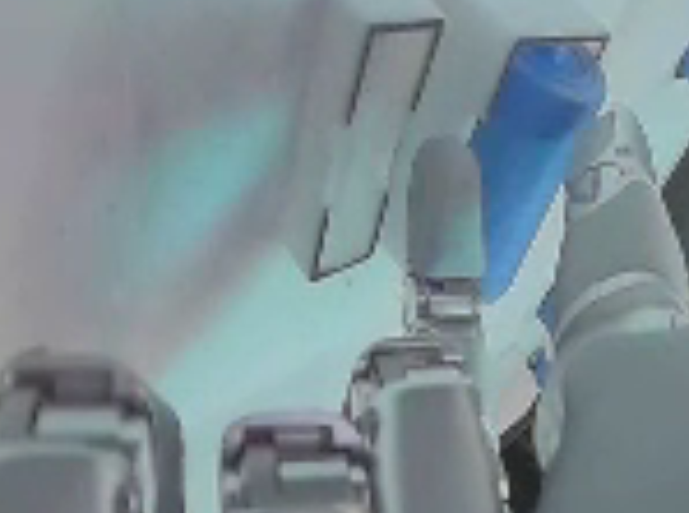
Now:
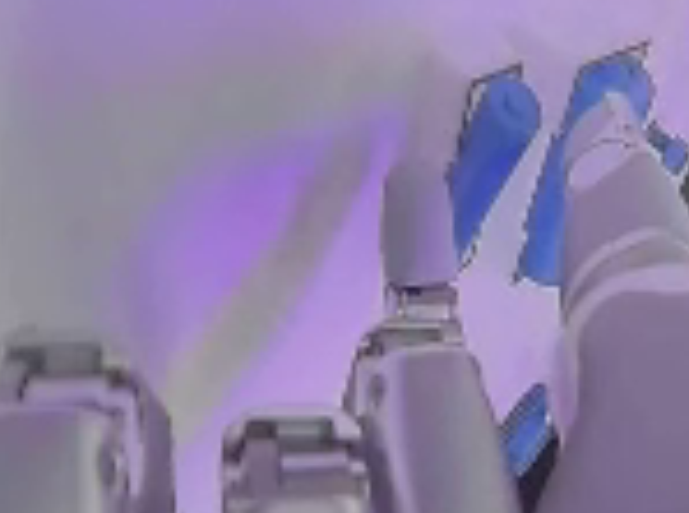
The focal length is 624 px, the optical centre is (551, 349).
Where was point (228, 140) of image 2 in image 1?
[59, 40]
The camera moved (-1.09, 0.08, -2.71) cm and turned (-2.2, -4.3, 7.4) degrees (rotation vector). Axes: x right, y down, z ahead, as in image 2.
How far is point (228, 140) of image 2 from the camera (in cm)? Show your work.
Same point in image 1: (59, 40)
Lens distortion: too large to triangulate
Depth ≈ 9.7 cm
